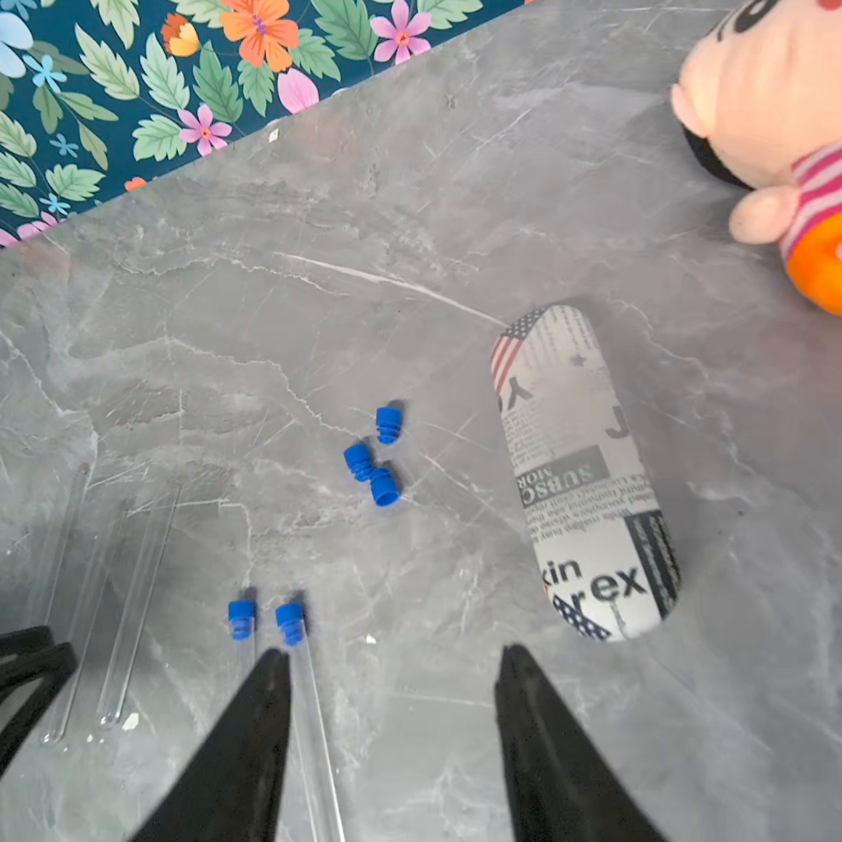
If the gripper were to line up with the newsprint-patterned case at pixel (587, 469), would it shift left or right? right
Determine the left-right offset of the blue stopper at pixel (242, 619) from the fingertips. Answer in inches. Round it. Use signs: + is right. -3
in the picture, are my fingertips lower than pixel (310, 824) no
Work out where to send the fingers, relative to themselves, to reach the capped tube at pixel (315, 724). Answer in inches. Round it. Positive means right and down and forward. (-1, 7, 4)
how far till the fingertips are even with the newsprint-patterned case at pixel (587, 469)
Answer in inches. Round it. 5
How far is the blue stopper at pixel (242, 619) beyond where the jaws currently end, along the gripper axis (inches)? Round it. 6
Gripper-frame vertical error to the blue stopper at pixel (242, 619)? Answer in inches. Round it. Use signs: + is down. 6
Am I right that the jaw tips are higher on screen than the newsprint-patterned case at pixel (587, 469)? no
